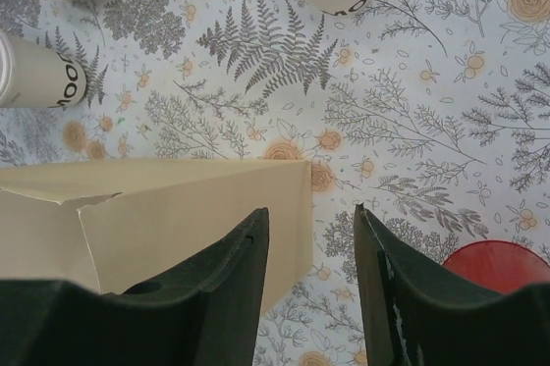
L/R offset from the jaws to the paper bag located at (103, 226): 0.074 m to the left
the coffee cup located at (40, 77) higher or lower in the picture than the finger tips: higher
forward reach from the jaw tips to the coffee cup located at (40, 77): 0.246 m
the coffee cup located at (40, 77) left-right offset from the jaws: 0.286 m to the left
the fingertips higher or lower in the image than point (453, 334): higher
